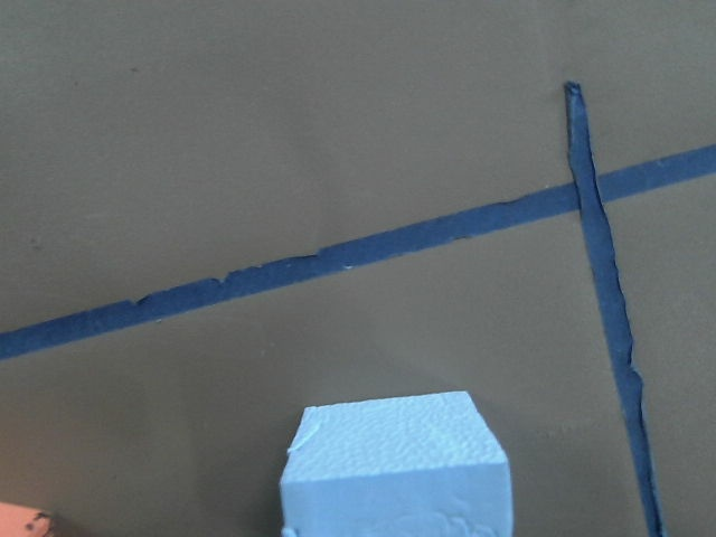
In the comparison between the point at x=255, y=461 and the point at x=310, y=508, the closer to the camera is the point at x=310, y=508.
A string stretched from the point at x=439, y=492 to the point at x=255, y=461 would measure 8.5 cm.
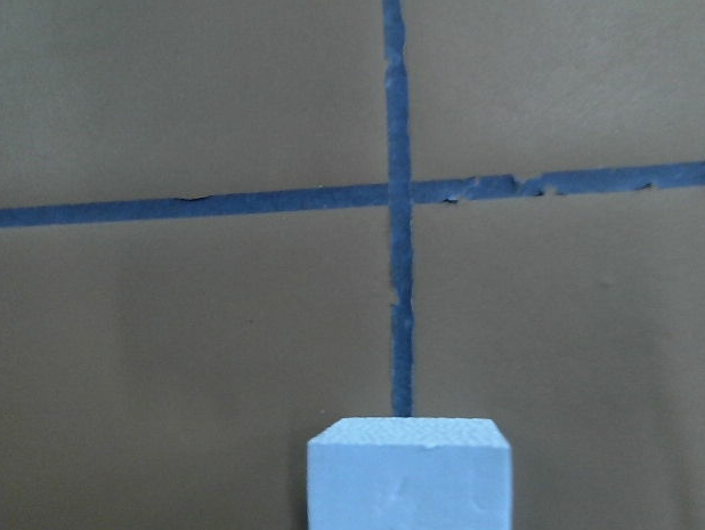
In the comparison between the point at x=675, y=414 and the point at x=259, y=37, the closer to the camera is the point at x=675, y=414.
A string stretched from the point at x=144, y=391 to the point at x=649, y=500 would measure 21.0 cm.
